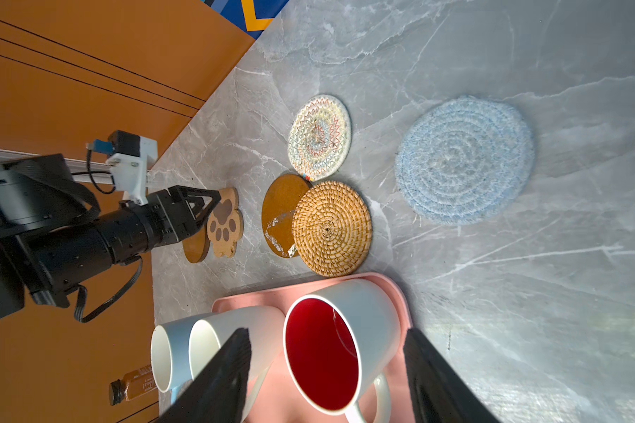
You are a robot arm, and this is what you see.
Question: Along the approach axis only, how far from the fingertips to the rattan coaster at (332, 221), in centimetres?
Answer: about 18.1 centimetres

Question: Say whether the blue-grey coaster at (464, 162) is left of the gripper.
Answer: no

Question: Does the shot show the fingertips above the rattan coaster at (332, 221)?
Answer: no

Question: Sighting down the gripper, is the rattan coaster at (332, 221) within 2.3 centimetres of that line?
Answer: no

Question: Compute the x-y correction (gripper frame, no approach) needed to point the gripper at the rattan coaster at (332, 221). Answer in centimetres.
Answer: right: 0.5 centimetres, then down: 5.5 centimetres

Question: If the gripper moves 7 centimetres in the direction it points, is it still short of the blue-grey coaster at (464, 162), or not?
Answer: yes

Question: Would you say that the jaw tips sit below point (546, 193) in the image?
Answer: yes

